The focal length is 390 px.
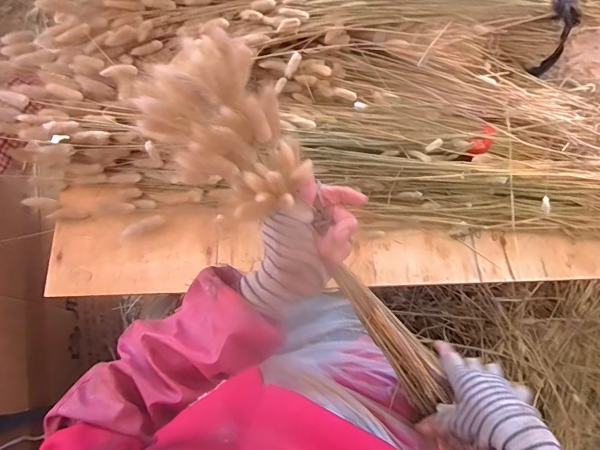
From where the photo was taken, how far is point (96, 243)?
0.55 metres

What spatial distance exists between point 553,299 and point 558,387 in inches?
6.60

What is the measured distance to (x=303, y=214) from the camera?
0.34 meters

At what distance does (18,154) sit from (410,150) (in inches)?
22.02

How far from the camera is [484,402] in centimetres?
37.3

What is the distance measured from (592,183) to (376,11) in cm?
37.3

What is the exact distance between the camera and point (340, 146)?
530 millimetres

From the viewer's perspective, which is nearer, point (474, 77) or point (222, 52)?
point (222, 52)

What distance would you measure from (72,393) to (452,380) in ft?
1.21

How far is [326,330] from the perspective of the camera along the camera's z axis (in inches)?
19.79

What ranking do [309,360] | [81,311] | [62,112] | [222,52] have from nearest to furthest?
[222,52] < [309,360] < [62,112] < [81,311]

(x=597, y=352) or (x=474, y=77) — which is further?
(x=597, y=352)

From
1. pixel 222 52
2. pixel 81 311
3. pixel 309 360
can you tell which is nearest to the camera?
pixel 222 52

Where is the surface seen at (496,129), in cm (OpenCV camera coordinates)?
(26.4, -12.8, 52.3)

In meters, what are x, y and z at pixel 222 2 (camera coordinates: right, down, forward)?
(-0.106, -0.304, 0.533)

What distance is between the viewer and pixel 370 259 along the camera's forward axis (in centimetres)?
55.4

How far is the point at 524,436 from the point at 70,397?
1.273 feet

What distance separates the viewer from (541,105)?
1.763 feet

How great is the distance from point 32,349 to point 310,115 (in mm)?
586

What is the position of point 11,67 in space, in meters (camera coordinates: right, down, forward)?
(-0.401, -0.218, 0.543)

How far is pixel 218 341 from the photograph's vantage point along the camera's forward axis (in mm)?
330

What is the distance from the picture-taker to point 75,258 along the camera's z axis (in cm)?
54.9
